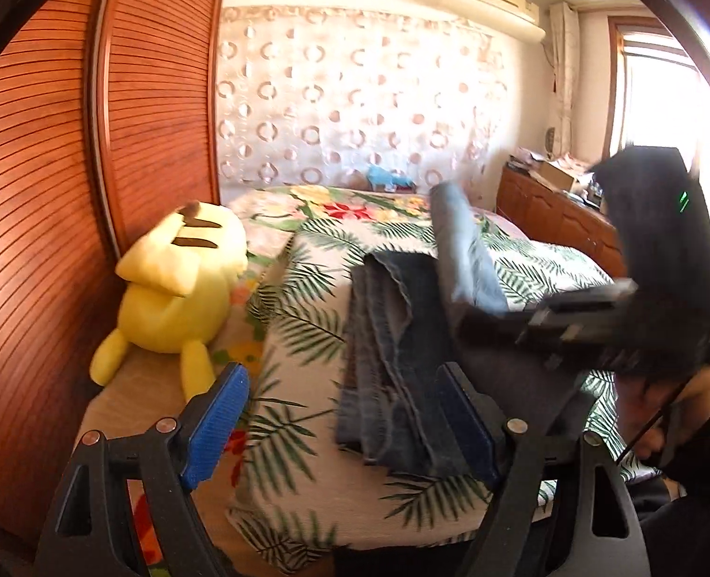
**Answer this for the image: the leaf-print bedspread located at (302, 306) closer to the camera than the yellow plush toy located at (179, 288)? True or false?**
True

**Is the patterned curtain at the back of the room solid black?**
No, it is a pale curtain with a pattern of rings.

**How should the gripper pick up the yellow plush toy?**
Squeeze its soft body gently and lift

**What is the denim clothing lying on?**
The leaf-print bedspread

